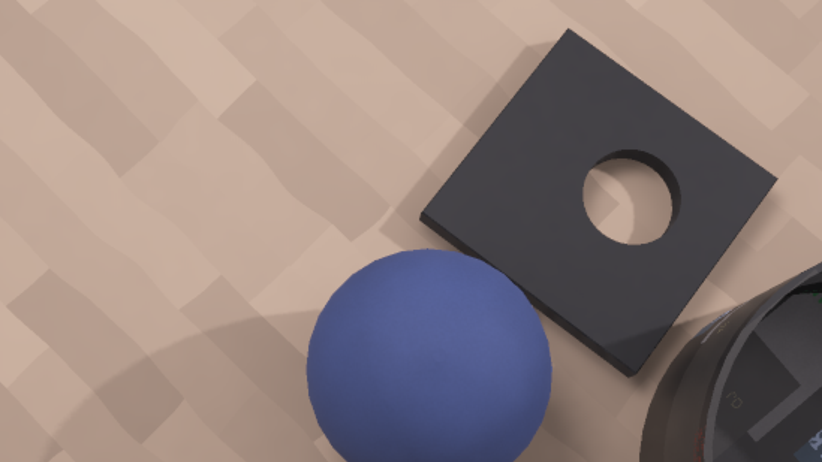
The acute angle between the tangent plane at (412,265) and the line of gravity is 39 degrees.
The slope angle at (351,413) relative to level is 50 degrees.
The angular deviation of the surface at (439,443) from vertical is 53 degrees.
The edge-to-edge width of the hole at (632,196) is 31 millimetres.
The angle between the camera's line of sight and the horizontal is 76 degrees.
